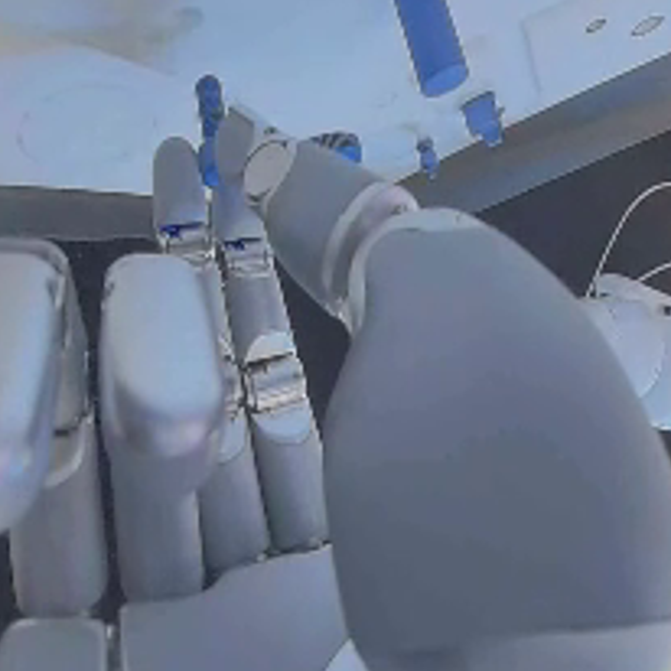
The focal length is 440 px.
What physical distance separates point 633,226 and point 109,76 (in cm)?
81.1

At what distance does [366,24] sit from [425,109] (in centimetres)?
10.4

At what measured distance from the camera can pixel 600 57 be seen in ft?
0.794

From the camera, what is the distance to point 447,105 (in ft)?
0.859

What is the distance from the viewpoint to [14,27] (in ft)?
0.341

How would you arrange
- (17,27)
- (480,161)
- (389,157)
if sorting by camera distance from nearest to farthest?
(17,27) < (389,157) < (480,161)

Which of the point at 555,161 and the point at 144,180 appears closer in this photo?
the point at 144,180

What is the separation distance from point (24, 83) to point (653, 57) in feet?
1.363

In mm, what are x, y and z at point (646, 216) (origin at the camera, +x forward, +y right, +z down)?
(653, 554, -160)

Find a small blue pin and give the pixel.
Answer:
(206, 109)

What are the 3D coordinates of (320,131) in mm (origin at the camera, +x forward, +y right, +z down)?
(252, -9, -97)

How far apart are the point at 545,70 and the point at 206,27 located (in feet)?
0.693

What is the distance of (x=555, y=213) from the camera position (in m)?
0.719

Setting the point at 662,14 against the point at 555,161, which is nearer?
the point at 662,14

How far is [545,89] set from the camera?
274 mm

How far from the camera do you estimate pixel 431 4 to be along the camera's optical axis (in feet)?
0.380

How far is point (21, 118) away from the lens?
146 mm

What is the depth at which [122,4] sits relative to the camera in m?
0.116
